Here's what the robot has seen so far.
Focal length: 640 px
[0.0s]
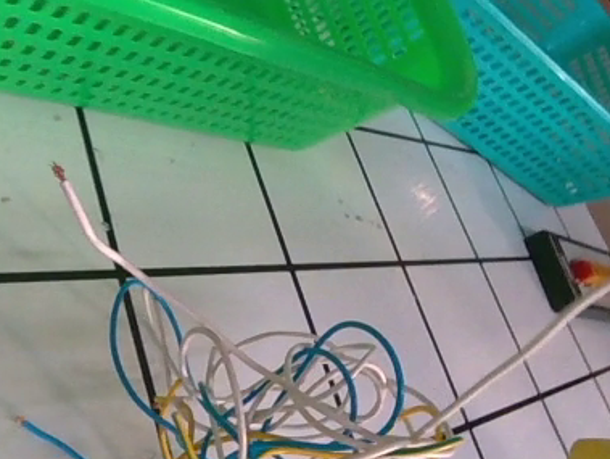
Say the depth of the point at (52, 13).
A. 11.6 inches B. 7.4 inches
B
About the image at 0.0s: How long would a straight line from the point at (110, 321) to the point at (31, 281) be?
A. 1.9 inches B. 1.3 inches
B
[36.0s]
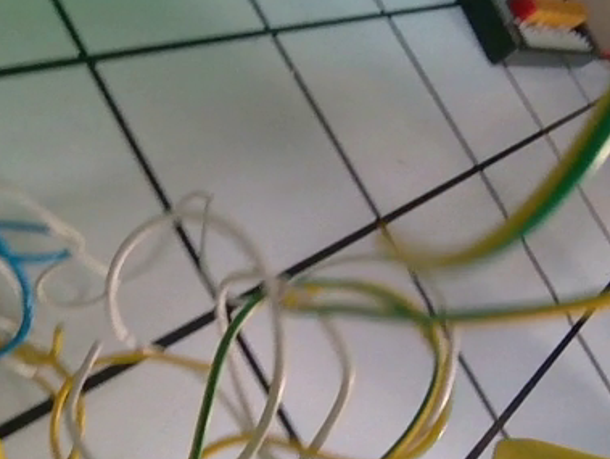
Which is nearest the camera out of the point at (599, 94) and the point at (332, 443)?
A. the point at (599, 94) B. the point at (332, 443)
B
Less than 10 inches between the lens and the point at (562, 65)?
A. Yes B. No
B
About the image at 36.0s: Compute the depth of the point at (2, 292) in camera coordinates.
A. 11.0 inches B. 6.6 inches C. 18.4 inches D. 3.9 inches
B
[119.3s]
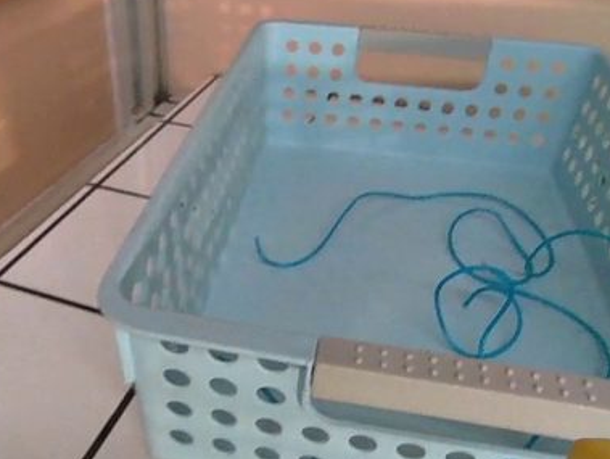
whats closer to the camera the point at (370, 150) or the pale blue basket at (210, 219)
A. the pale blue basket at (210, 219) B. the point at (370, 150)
A
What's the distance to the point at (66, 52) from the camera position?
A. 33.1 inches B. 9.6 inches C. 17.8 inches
C
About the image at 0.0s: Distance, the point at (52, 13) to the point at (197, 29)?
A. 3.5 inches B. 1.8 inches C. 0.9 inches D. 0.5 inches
B
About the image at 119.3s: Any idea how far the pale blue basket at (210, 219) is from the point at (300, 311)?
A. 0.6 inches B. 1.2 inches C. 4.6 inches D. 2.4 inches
D
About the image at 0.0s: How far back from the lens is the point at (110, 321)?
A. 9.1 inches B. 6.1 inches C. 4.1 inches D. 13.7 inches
A
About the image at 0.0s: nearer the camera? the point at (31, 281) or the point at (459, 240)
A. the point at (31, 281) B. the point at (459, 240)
A
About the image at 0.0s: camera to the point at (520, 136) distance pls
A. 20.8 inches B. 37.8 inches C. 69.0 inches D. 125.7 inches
A
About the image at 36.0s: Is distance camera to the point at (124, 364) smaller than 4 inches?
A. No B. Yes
A
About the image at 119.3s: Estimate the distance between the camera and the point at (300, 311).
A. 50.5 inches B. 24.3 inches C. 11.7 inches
C
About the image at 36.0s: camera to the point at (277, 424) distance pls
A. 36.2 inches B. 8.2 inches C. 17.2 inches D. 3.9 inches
B
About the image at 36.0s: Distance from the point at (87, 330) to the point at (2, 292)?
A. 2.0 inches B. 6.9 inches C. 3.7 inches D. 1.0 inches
D
